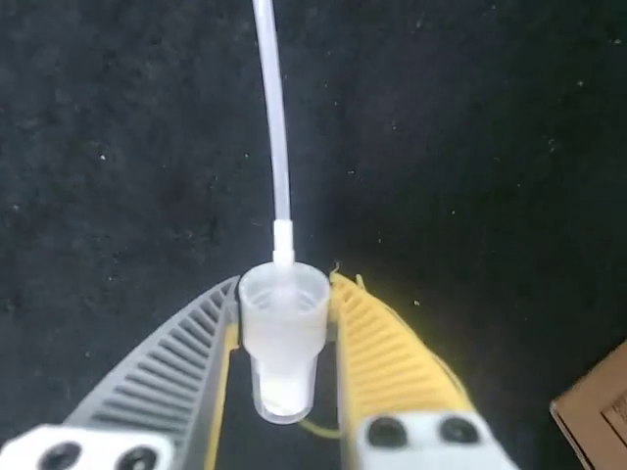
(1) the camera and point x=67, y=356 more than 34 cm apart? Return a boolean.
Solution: false
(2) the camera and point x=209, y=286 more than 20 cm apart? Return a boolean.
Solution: false
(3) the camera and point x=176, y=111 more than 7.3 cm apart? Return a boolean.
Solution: true
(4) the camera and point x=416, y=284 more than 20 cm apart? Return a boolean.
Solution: false
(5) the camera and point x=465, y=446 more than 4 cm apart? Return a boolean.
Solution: true
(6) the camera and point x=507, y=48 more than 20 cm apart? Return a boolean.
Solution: false
